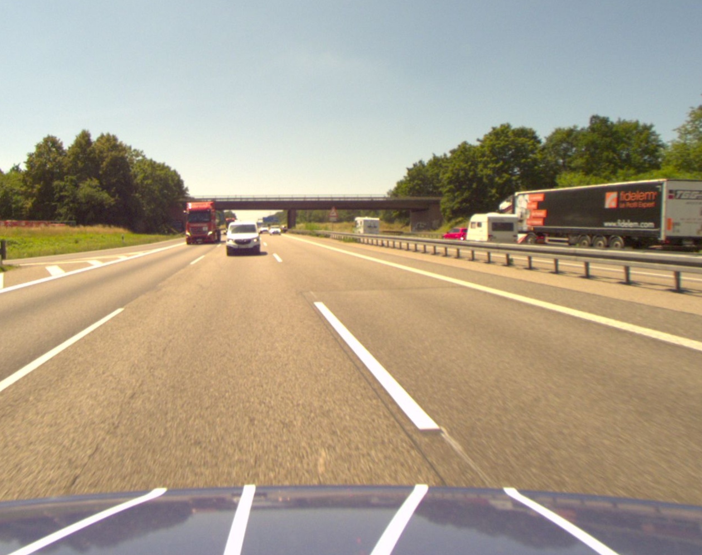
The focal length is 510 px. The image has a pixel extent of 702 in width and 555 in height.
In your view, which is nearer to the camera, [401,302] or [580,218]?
[401,302]

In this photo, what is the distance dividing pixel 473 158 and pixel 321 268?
70817 mm

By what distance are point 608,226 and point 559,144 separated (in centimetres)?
5845

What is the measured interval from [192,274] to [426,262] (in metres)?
8.53

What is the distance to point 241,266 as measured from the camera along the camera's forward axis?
64.6ft

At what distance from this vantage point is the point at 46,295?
37.5ft

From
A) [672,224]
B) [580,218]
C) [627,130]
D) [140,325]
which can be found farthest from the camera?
[627,130]

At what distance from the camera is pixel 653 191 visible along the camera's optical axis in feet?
93.5

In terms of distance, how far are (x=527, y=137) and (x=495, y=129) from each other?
4.55 meters

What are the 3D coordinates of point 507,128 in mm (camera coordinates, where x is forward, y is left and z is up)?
(82747, -22772, 23271)

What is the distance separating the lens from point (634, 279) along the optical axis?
14938mm

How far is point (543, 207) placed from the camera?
37545 mm

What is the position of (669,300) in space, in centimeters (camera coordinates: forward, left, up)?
(1116, -581, -36)

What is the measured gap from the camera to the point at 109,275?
645 inches

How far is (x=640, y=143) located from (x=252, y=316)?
8758 cm

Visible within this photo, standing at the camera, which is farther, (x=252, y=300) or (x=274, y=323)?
(x=252, y=300)

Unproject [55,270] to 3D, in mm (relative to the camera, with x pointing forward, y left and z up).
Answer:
(18085, 11670, 190)

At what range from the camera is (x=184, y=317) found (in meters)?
8.92

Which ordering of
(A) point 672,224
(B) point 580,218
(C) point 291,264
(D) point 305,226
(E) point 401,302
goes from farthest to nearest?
(D) point 305,226 → (B) point 580,218 → (A) point 672,224 → (C) point 291,264 → (E) point 401,302

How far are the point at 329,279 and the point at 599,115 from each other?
82133 millimetres

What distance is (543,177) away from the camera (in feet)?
283

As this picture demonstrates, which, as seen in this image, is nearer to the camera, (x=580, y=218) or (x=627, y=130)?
(x=580, y=218)

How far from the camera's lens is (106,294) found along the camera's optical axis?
38.7 ft
